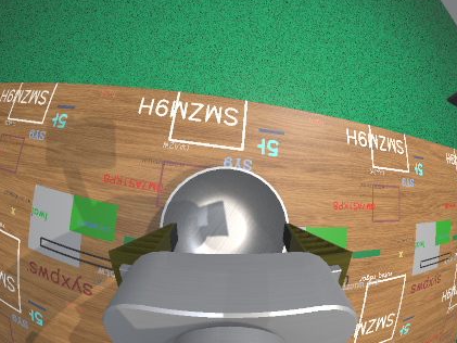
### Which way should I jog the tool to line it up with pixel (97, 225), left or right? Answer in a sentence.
To grasp pixel (97, 225), the jaws have to slide left.

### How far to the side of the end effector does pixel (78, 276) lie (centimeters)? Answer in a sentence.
Measured left/right from the fingertips, pixel (78, 276) sits 21.3 centimeters to the left.

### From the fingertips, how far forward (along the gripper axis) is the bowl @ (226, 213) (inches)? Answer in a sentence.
The remaining forward travel before the fingers are even with the bowl @ (226, 213) is 4.7 inches.

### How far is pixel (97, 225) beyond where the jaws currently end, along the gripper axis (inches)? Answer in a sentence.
The axial distance from the jaws to pixel (97, 225) is 3.6 inches.

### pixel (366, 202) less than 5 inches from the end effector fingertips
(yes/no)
No.

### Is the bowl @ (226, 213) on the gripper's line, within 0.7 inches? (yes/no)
No.

